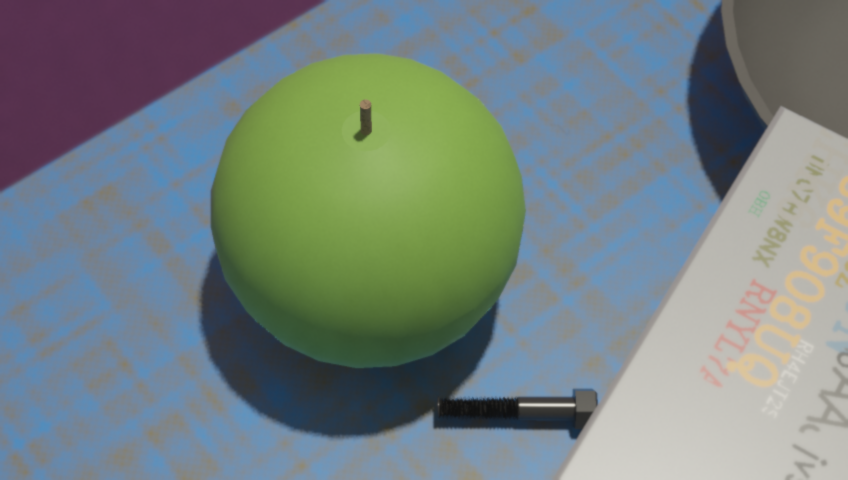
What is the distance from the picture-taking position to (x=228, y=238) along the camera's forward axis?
0.336 m

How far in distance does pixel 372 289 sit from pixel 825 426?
0.528ft

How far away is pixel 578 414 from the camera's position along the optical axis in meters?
0.359

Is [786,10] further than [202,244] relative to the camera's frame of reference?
Yes

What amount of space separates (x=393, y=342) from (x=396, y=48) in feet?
0.386

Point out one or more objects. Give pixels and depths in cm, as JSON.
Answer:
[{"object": "bolt", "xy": [524, 407], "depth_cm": 36.1}]

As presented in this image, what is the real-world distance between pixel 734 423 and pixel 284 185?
6.62 inches

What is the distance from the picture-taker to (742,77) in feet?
1.241

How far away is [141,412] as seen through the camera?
0.367m

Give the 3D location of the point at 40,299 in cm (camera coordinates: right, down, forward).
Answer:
(-9.9, 1.5, 38.1)

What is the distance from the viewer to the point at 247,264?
0.332m

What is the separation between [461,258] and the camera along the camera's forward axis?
328 millimetres

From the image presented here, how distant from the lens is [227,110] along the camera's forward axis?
411 millimetres

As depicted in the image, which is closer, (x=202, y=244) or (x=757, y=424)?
(x=757, y=424)

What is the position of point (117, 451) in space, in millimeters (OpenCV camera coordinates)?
(-75, 52, 362)

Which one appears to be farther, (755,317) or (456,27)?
(456,27)

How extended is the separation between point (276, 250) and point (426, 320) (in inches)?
1.46

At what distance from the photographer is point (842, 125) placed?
408mm
